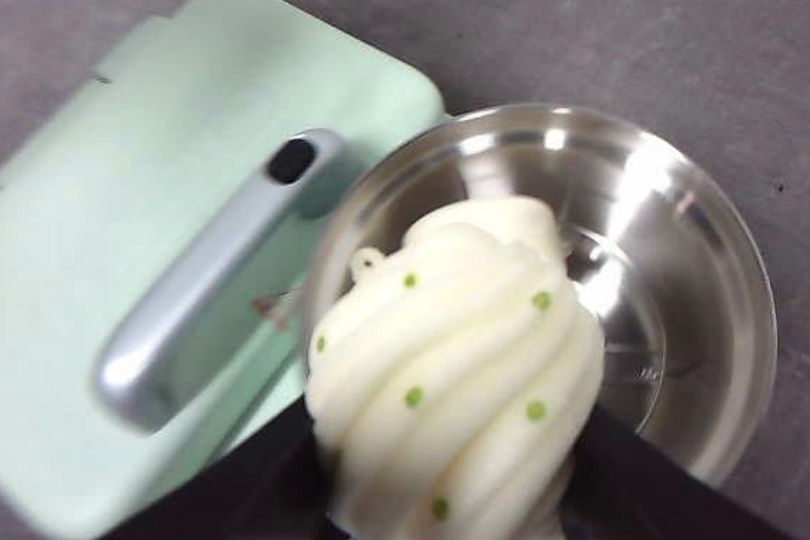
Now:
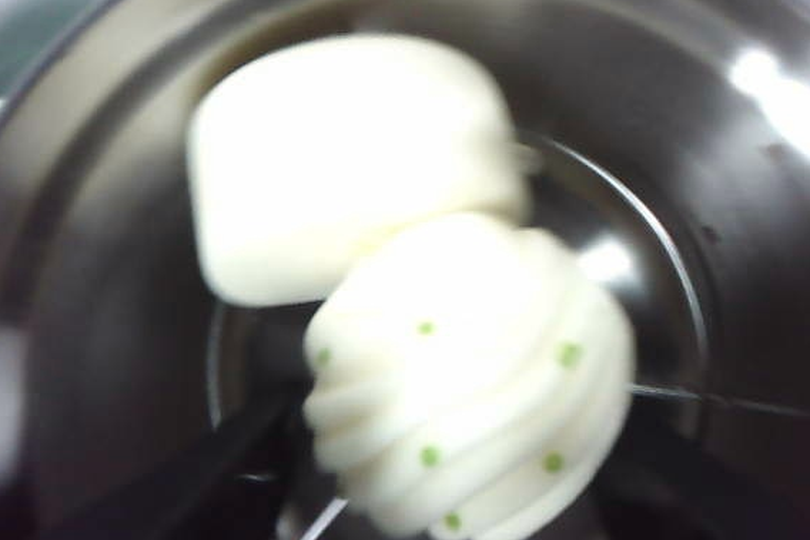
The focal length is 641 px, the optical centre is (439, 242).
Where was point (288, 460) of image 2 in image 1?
on the gripper
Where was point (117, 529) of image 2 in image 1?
on the gripper
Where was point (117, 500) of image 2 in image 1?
on the gripper
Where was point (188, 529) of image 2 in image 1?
on the gripper
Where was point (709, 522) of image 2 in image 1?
on the gripper
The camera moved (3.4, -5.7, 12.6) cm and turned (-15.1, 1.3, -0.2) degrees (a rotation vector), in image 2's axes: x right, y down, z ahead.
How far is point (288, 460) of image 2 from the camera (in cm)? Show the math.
Match in image 1: it moves with the camera, so can't triangulate
Depth by eye ≈ 11.3 cm
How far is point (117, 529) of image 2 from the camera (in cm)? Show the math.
Match in image 1: it moves with the camera, so can't triangulate
Depth by eye ≈ 7.4 cm
